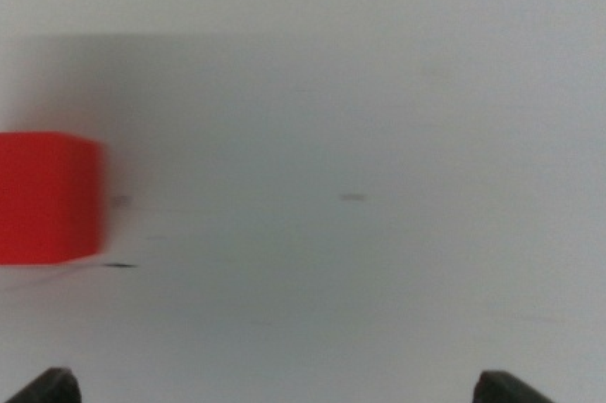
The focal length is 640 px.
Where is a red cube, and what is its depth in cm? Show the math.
Pixel: (19, 197)
Edges: (19, 133), (19, 264)
Span in pixels = 264 - 133 = 131 px
True span ≈ 4.8 cm
Depth = focal length * true span / span in pixels = 640 * 4.8 / 131 = 23.5 cm
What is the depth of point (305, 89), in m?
0.287
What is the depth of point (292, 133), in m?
0.289
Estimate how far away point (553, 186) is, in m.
0.279
